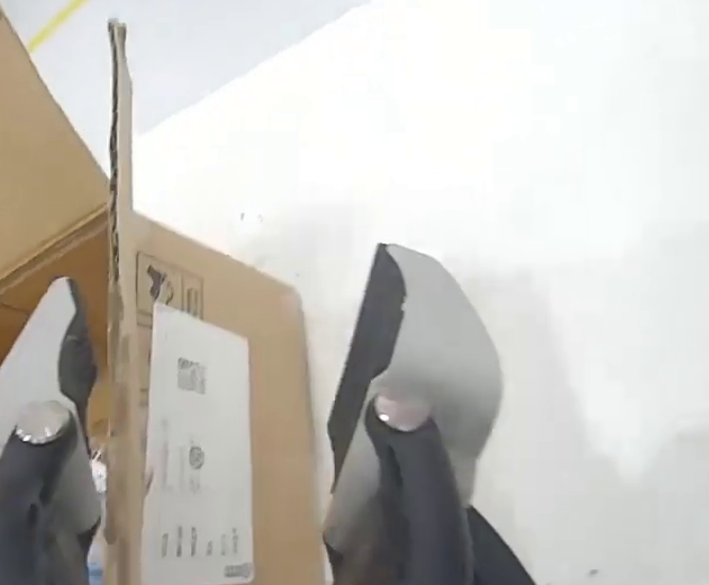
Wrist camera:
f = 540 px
camera-to-spot at (223, 304) distance (mm) ... 294
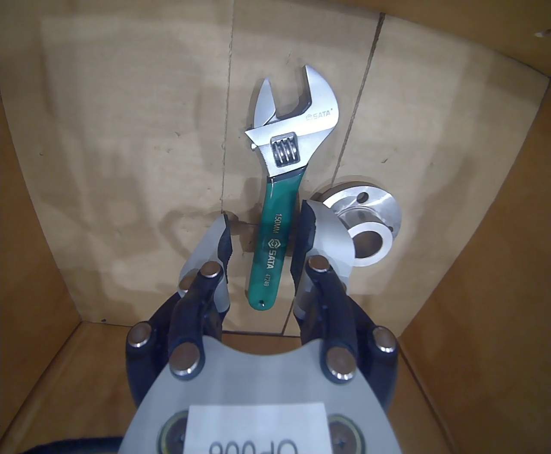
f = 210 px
camera-to-spot at (382, 310) distance (mm) ... 173
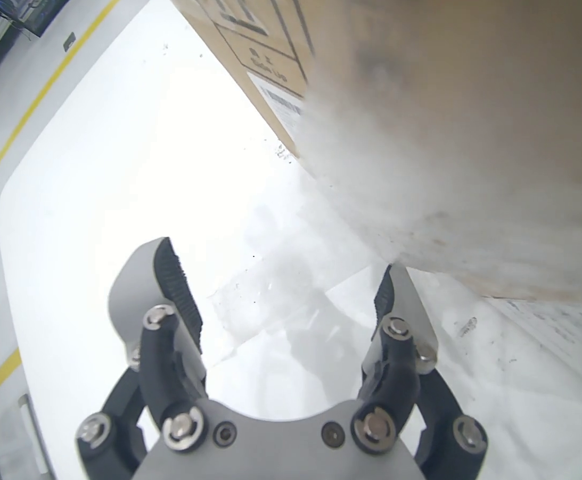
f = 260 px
camera-to-spot at (81, 366) distance (mm) ... 236
